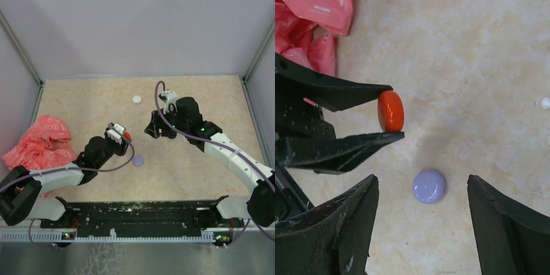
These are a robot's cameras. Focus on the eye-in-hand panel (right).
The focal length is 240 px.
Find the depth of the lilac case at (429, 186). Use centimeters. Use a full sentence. From where the picture was taken, the lilac case at (429, 186) is about 33.8cm away.
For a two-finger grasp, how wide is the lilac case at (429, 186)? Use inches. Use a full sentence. Side to side, the width of the lilac case at (429, 186) is about 2.0in.
